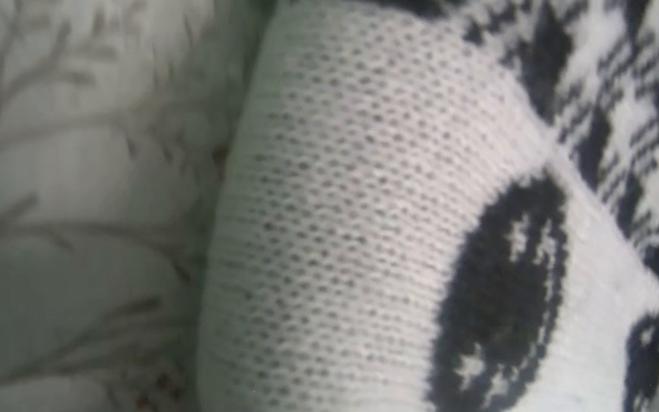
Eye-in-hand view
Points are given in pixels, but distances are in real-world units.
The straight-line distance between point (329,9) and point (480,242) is 2.1 inches.
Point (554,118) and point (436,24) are 1.9 inches apart.
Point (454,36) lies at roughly 3.2 inches from the camera.
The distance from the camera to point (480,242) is 3.6 inches.
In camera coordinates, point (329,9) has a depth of 3.0 inches.
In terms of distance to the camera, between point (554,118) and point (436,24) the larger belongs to point (554,118).
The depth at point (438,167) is 3.1 inches.
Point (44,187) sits 2.9 inches from the camera.
